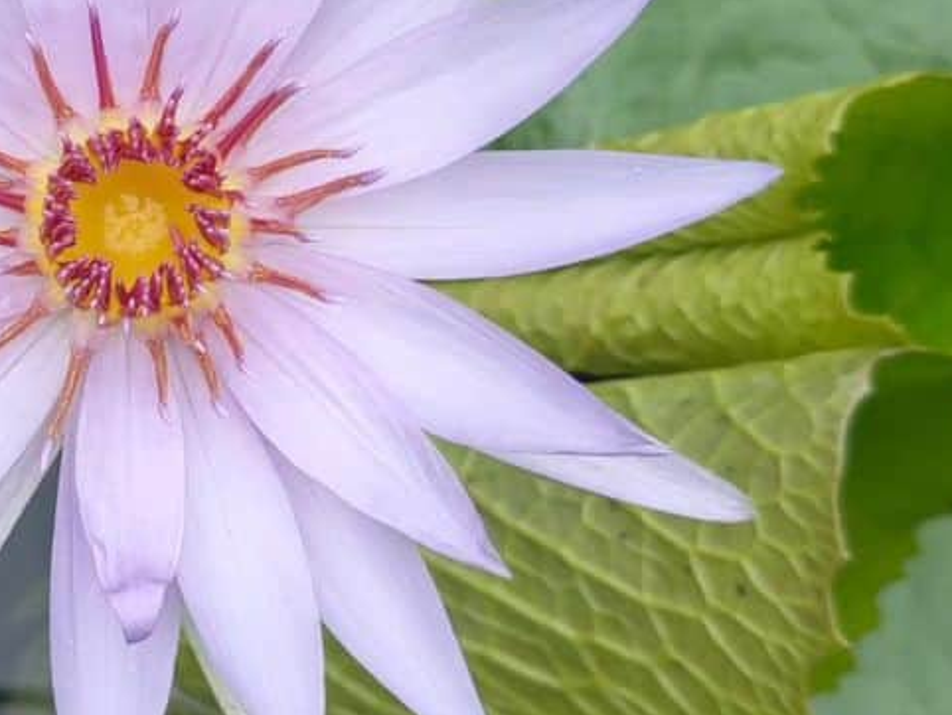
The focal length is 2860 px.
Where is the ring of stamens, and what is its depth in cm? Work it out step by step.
Pixel: (135, 218)
Endpoints: (54, 287), (216, 151)
Size in pixels = √((216 - 54)² + (287 - 151)²) = 212 px
Real size ≈ 2.4 cm
Depth = focal length × real size / size in pixels = 2860 × 2.4 / 212 = 32.4 cm
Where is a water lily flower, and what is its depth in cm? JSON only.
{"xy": [139, 214], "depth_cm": 32.5}
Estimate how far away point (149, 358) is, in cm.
32.1
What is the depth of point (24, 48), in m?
0.314
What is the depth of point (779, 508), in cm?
33.5
